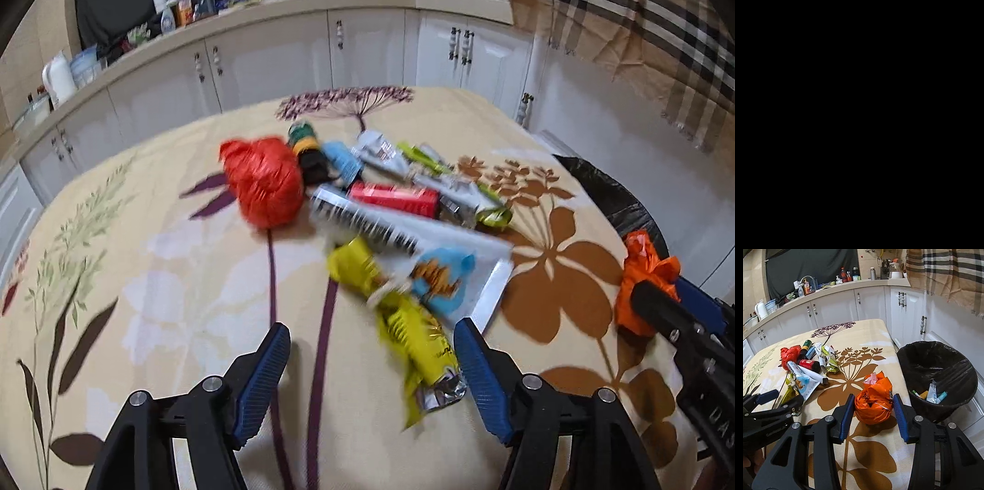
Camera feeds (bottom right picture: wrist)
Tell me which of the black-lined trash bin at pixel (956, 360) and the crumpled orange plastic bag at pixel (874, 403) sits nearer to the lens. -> The crumpled orange plastic bag
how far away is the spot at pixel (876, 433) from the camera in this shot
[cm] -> 12.0 centimeters
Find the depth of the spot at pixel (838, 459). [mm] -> 100 millimeters
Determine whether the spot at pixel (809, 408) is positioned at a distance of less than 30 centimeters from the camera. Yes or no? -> Yes
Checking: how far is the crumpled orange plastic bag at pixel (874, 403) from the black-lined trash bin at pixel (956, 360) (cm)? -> 37.4 centimeters
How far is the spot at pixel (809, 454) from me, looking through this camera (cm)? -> 10.4 centimeters
